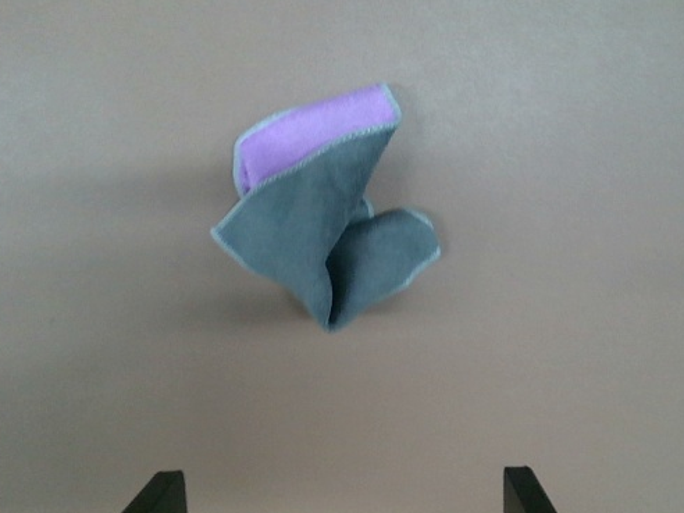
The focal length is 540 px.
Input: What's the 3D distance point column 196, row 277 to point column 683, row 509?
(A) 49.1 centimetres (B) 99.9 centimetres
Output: A
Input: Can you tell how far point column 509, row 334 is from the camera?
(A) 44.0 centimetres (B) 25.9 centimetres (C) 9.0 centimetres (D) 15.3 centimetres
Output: A
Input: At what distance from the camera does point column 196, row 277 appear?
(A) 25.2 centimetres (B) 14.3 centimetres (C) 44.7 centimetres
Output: C
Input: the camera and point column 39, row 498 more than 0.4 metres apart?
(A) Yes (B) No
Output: A
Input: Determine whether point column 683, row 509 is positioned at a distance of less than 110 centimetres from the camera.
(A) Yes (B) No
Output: A
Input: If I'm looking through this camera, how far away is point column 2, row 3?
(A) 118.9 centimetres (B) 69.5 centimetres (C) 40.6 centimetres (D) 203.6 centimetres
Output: C
